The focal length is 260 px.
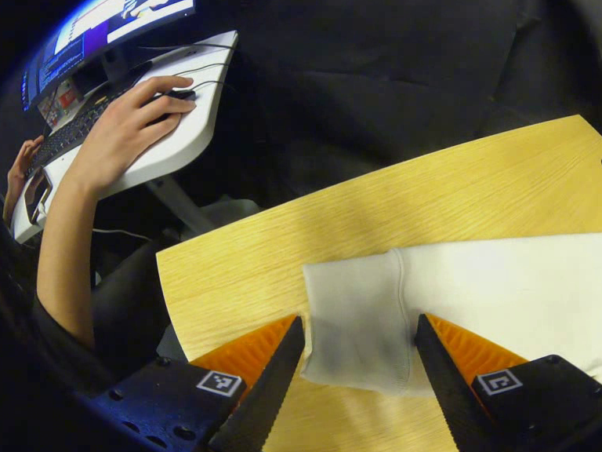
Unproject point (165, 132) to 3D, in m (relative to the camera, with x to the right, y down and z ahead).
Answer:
(-0.173, -0.121, 0.252)

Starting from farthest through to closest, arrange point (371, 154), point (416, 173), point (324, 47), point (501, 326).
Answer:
1. point (371, 154)
2. point (324, 47)
3. point (416, 173)
4. point (501, 326)

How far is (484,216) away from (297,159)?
33.28 inches

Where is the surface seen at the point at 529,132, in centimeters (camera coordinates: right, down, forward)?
(25.2, -12.6, 17.7)

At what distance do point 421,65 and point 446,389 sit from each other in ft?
2.31

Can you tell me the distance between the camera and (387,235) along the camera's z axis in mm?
154

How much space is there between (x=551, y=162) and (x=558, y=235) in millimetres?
109

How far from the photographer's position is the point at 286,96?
68.1 cm

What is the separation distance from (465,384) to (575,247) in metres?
0.18

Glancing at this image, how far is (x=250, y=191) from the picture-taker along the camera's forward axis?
1.14 m

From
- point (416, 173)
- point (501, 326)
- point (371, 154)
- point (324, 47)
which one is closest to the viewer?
point (501, 326)

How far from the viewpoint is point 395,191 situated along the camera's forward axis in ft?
0.54

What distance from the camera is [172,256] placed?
174 mm

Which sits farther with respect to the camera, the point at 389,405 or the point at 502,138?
the point at 502,138

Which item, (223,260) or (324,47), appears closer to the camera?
(223,260)

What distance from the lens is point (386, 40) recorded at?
16.80 inches

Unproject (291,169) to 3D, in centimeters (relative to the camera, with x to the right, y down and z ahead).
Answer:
(-4.6, -25.7, 99.0)

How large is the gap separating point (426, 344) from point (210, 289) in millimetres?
138

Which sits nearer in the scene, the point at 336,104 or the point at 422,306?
the point at 422,306

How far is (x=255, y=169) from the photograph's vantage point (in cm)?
103.5

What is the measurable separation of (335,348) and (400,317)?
1.76 inches

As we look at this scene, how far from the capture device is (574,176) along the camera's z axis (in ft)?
0.47

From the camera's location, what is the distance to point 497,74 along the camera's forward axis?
376mm
